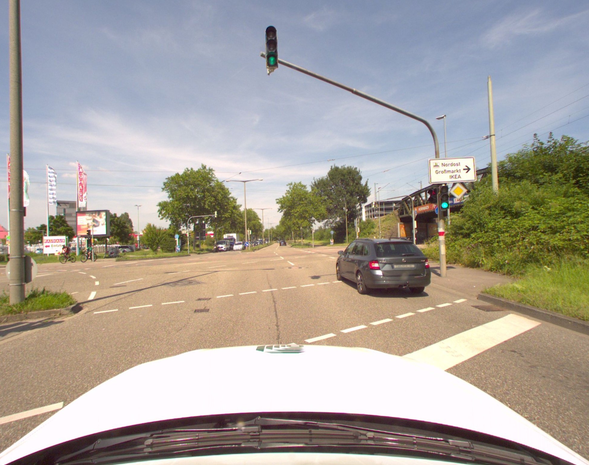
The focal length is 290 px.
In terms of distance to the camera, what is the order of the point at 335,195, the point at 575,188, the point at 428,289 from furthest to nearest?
the point at 335,195, the point at 575,188, the point at 428,289

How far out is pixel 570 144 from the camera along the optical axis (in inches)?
648

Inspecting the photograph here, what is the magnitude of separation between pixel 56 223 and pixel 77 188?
2680 cm

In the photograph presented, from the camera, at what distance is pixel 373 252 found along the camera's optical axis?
7.29 m

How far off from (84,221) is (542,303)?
36995mm

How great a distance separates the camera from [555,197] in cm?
1367

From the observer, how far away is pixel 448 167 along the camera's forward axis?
10.4 meters

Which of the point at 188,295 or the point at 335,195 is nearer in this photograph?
the point at 188,295

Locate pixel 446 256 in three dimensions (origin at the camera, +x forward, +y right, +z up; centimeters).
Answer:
(1515, 753, -119)

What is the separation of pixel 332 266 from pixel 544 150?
583 inches

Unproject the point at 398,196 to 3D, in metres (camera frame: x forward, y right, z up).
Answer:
(37.33, 12.70, 4.38)

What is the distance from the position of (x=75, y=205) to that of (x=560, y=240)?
4306 cm

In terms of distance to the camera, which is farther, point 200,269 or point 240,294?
point 200,269

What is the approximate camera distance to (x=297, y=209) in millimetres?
55054

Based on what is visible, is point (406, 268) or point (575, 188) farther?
point (575, 188)

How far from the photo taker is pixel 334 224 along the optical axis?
62.7m

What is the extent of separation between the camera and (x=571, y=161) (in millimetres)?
15876

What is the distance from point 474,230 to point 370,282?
10125 mm

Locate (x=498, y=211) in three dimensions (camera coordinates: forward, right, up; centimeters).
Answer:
(1448, 957, 96)

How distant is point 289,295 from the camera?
7.55 m

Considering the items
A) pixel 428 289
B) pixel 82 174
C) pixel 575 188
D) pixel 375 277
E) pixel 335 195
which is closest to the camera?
pixel 375 277

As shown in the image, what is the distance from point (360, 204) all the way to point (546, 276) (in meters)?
62.5

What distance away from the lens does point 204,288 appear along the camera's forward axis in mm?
8926
